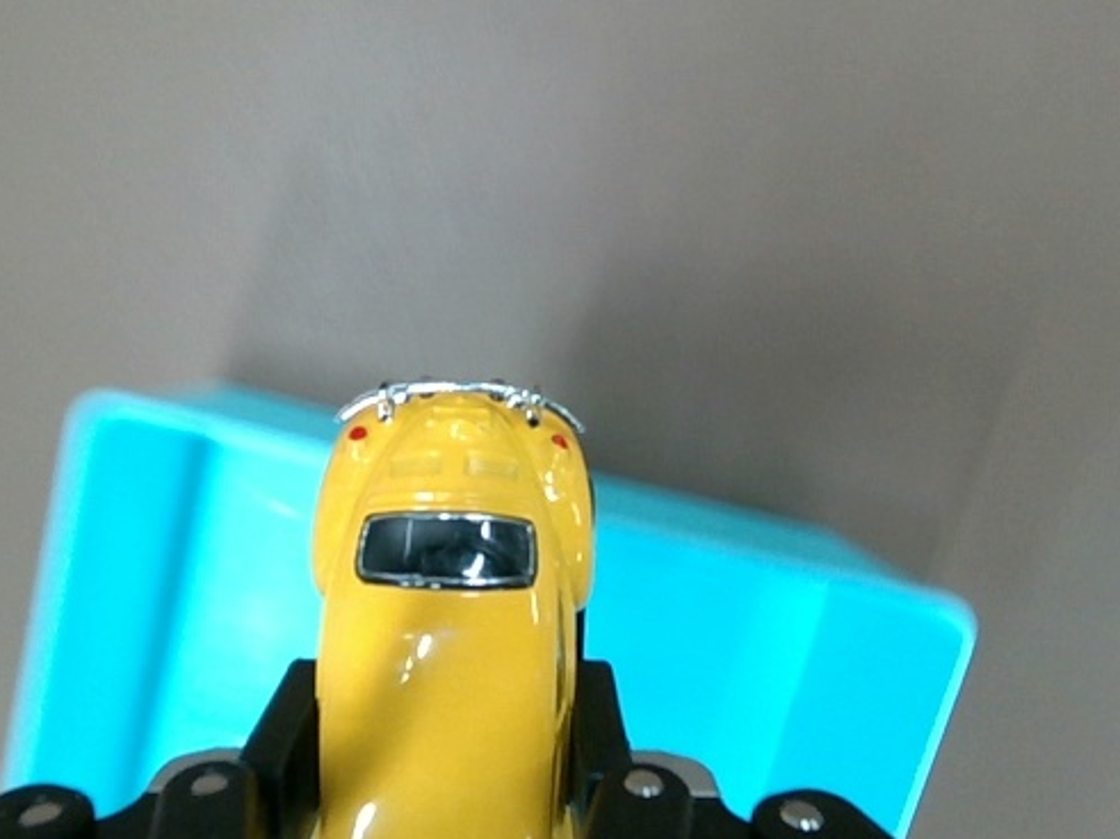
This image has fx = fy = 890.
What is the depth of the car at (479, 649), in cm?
14.1
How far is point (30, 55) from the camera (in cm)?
37.5
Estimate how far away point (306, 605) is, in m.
0.405
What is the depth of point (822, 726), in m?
0.390
